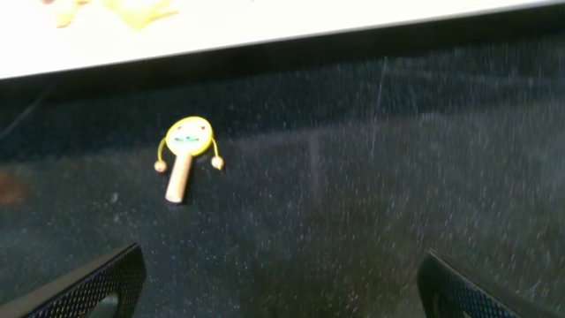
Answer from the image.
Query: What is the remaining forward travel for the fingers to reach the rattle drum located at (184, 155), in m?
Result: 0.193
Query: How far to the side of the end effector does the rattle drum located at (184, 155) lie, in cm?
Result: 10.4 left
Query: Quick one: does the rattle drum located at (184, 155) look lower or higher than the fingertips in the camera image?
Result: higher
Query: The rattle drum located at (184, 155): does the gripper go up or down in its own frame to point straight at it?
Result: down
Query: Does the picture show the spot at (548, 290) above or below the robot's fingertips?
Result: below
